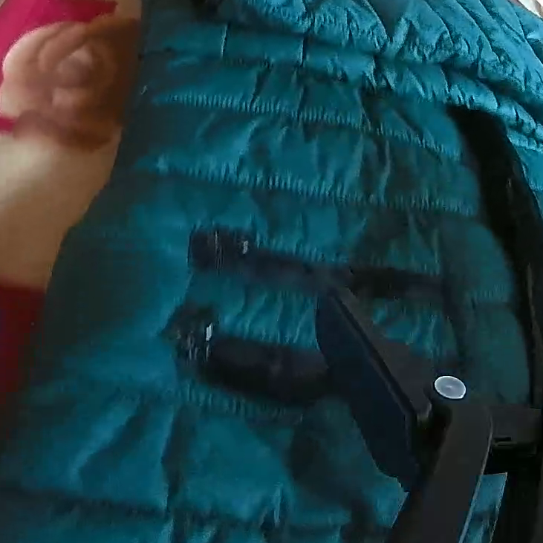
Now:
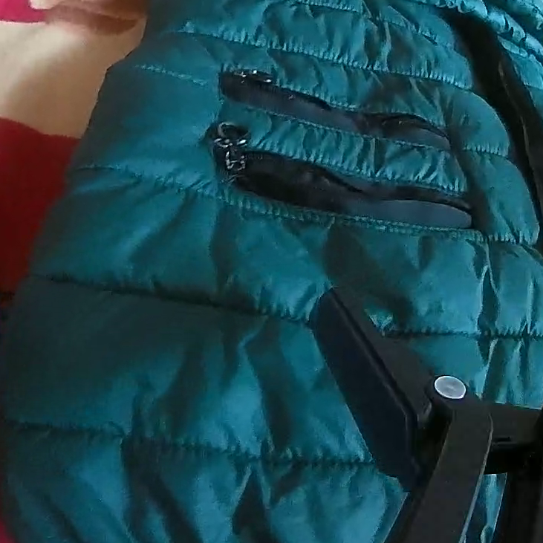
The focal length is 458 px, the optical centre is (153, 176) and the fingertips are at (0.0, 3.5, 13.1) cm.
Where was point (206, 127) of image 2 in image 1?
[170, 311]
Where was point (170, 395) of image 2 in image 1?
out of view
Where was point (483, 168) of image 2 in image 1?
[476, 330]
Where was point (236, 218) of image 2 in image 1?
[193, 427]
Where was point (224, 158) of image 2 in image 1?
[187, 351]
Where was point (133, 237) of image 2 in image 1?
[83, 450]
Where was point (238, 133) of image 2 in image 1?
[205, 317]
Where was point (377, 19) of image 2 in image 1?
[378, 134]
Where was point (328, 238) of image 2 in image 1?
[294, 437]
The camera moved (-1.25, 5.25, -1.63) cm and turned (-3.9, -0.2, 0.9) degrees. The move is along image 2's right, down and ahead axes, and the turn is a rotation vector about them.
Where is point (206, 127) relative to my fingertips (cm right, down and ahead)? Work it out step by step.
Match in image 1: (170, 311)
Lens distortion: small
Corrected for the turn = (170, 311) rotated by (3.9, 0.2, -0.9) degrees = (173, 277)
Shift in y = 277 − 127 = 150 px
Pixels from centre = 277 − 176 = 101 px
Depth = (focal length × move down − pixels from centre × move ahead) ÷ shift = (458 × 5.25 − 101 × (-1.63)) ÷ 150 = (2404.5 − (-164.63)) ÷ 150 = 2569.13 ÷ 150 = 17.1 cm
Right of the camera = (x − centre x) × depth ÷ focal length = (206 − 153) × 17.1 ÷ 458 = 2.0 cm
Down from the camera = (y − centre y) × depth ÷ focal length = (127 − 176) × 17.1 ÷ 458 = -1.8 cm
From the fingertips = (right, down, depth) − fingertips = (2.0, -1.8, 17.1) − (0.0, 3.5, 13.1) = (2.0, -5.3, 4.0) cm
Between the fingers? no
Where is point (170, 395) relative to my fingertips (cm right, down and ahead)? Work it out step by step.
Match in image 1: out of view, so can't triangulate
Depth ≈ 11.0 cm
Right of the camera ≈ 0.4 cm
Down from the camera ≈ 5.7 cm
From the fingertips = (right, down, depth) − fingertips = (0.4, 5.7, 11.0) − (0.0, 3.5, 13.1) = (0.4, 2.2, -2.1) cm
Between the fingers? maybe
